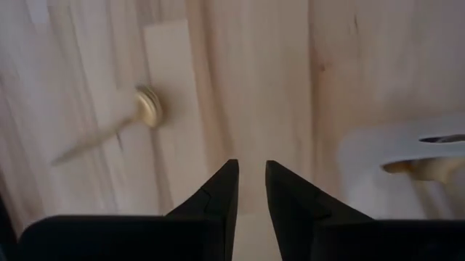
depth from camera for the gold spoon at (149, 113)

The distance between the lens and the gold spoon at (149, 113) is 21.5 cm.

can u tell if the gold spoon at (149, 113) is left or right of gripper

Relative to my fingers, the gold spoon at (149, 113) is on my left.

